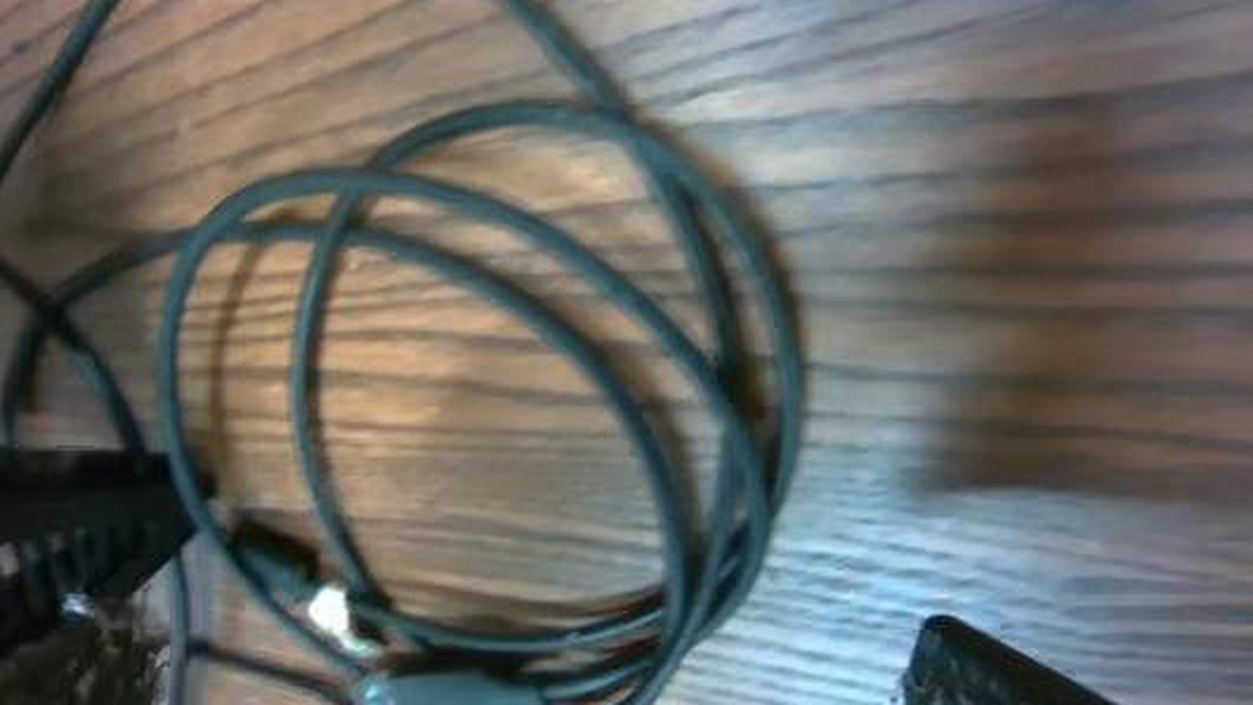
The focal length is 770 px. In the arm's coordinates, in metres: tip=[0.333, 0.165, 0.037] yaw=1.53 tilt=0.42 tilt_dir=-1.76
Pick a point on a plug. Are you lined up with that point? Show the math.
Plug: pixel (409, 703)
Spot straight below the gripper: (643, 492)
Error right in the image ~ -0.046 m
Error up in the image ~ -0.057 m
Image right, in the arm's axes = (cos(yaw), sin(yaw)) = (cos(1.53), sin(1.53)) = (0.041, 0.999)
Image up, in the arm's axes = (-sin(yaw), cos(yaw)) = (-0.999, 0.041)
Move = error right * image right + error up * image up = -0.046 * (0.041, 0.999) + (-0.057) * (-0.999, 0.041) = (0.055, -0.048) m
Target = tip + move = (0.333, 0.165) + (0.055, -0.048) = (0.388, 0.117) m
Length of the move = sqrt(0.055**2 + (-0.048)**2) = 0.073 m
Lined up (within 0.02 m)? 0.073 >= 0.02, so no
